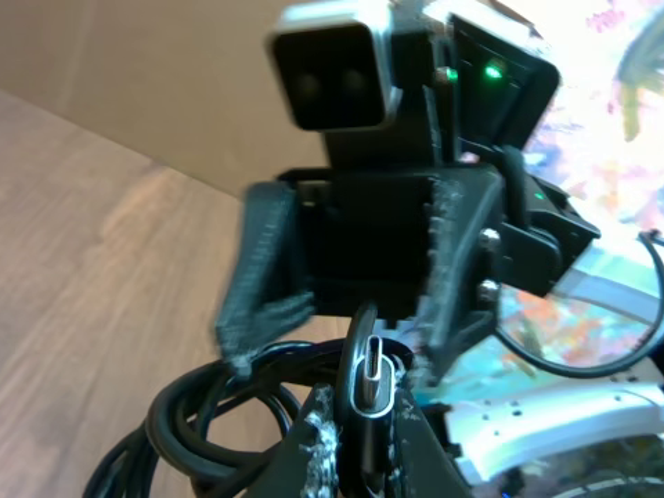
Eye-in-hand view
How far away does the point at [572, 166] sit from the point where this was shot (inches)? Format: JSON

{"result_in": 35.1}

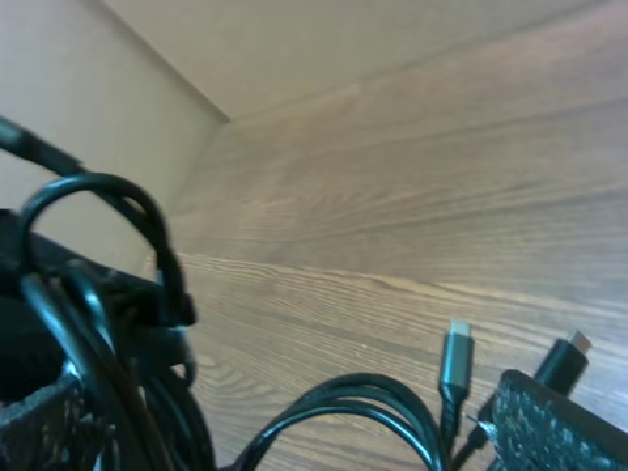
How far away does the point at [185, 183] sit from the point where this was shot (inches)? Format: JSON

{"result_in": 42.5}

